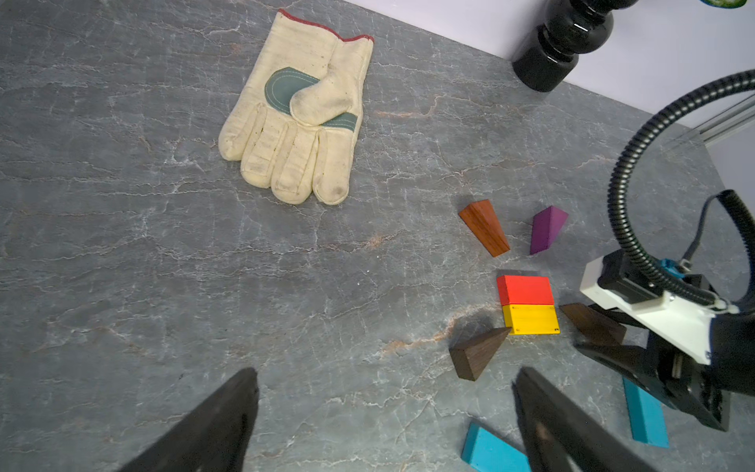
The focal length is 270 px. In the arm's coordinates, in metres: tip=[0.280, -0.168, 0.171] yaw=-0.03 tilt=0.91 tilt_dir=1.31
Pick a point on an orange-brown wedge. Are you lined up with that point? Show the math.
Orange-brown wedge: at (484, 227)
Where the gripper would land, going straight down: (330, 367)
Offset right in the image ≈ 0.162 m
Offset up in the image ≈ 0.134 m
Image right, in the arm's axes = (cos(yaw), sin(yaw)) = (cos(-0.03), sin(-0.03)) = (1.000, -0.030)
Image up, in the arm's axes = (-sin(yaw), cos(yaw)) = (0.030, 1.000)
Move = offset right · image right + offset up · image up = 0.162 · (1.000, -0.030) + 0.134 · (0.030, 1.000) = (0.166, 0.129) m
Target = tip + move = (0.280, -0.168) + (0.166, 0.129) = (0.446, -0.039) m
Length of the move = √(0.166² + 0.129²) = 0.210 m
Lined up (within 0.02 m)? 0.210 ≥ 0.02, so no
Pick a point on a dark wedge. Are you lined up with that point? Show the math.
Dark wedge: at (477, 354)
Where the gripper would land, going straight down: (330, 367)
Offset right in the image ≈ 0.129 m
Offset up in the image ≈ 0.010 m
Image right, in the arm's axes = (cos(yaw), sin(yaw)) = (cos(-0.03), sin(-0.03)) = (1.000, -0.030)
Image up, in the arm's axes = (-sin(yaw), cos(yaw)) = (0.030, 1.000)
Move = offset right · image right + offset up · image up = 0.129 · (1.000, -0.030) + 0.010 · (0.030, 1.000) = (0.129, 0.006) m
Target = tip + move = (0.280, -0.168) + (0.129, 0.006) = (0.409, -0.162) m
Length of the move = √(0.129² + 0.006²) = 0.129 m
Lined up (within 0.02 m)? 0.129 ≥ 0.02, so no
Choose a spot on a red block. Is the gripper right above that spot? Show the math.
Red block: at (525, 289)
Where the gripper would land, going straight down: (330, 367)
Offset right in the image ≈ 0.207 m
Offset up in the image ≈ 0.071 m
Image right, in the arm's axes = (cos(yaw), sin(yaw)) = (cos(-0.03), sin(-0.03)) = (1.000, -0.030)
Image up, in the arm's axes = (-sin(yaw), cos(yaw)) = (0.030, 1.000)
Move = offset right · image right + offset up · image up = 0.207 · (1.000, -0.030) + 0.071 · (0.030, 1.000) = (0.209, 0.065) m
Target = tip + move = (0.280, -0.168) + (0.209, 0.065) = (0.489, -0.103) m
Length of the move = √(0.209² + 0.065²) = 0.219 m
Lined up (within 0.02 m)? 0.219 ≥ 0.02, so no
